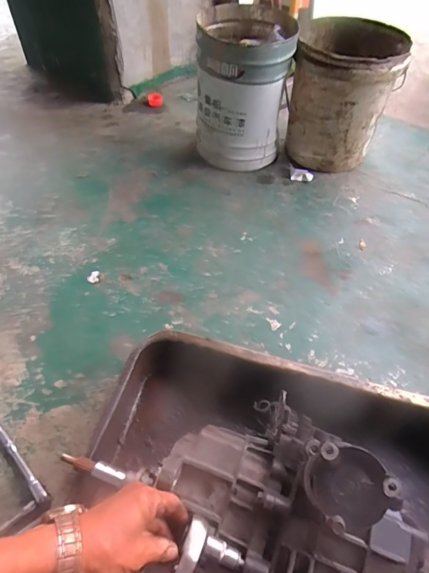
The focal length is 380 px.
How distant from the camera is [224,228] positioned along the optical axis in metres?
0.977

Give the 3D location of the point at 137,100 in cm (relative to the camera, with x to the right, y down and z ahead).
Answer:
(-26.4, -63.2, 131.1)

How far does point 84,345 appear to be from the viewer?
757 millimetres

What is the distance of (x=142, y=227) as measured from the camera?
37.64 inches

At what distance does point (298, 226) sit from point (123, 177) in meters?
0.495

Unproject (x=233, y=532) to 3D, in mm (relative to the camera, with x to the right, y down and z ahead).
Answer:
(21, 268, 419)

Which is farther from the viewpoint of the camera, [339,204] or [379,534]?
[339,204]

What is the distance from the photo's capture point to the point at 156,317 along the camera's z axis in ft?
2.608

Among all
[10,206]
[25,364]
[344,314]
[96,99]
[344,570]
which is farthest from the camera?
[96,99]

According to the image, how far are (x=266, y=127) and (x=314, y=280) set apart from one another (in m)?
0.440

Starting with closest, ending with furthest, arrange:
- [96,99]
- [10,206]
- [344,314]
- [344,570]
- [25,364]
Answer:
[344,570] → [25,364] → [344,314] → [10,206] → [96,99]

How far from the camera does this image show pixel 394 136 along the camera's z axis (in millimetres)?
1212

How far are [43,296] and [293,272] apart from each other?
55.7 centimetres

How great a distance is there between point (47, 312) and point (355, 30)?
1.045m

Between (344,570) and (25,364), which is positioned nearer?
(344,570)

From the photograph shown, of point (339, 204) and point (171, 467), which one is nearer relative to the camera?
point (171, 467)

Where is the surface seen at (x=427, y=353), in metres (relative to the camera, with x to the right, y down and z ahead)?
(0.430, 0.135, 0.775)

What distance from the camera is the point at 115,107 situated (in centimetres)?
128.6

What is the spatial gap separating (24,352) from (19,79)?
42.30 inches

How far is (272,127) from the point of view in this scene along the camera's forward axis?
1026 millimetres

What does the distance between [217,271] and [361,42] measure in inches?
29.78

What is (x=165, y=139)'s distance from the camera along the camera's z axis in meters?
1.164

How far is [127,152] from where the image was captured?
1.136 metres
